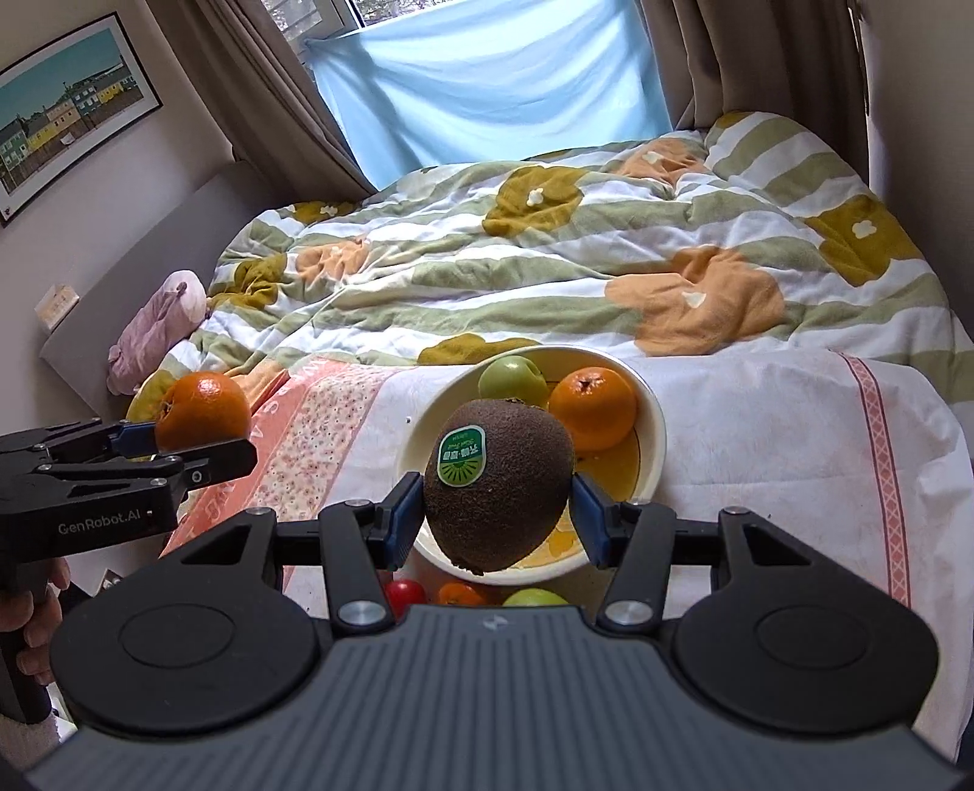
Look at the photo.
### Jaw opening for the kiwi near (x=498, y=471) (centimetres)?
The kiwi near (x=498, y=471): about 4.3 centimeters.

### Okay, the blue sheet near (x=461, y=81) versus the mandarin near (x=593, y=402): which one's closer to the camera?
It looks like the mandarin is nearer.

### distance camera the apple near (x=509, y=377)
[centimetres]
It's roughly 34.2 centimeters from the lens.

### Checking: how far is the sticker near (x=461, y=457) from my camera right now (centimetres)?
It's 13.0 centimeters away.

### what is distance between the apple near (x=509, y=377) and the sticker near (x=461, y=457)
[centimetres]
21.5 centimeters

